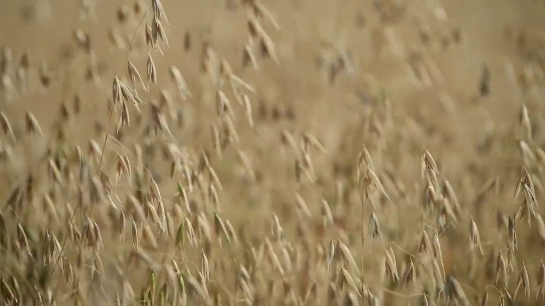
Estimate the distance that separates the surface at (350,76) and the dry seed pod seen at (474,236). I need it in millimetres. My estimate is 124 mm.
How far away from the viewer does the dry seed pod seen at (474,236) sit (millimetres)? 328 mm, roughly.
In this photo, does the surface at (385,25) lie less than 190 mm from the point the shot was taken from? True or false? False
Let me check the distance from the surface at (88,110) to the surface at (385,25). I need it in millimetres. Around 190 mm, point to point.
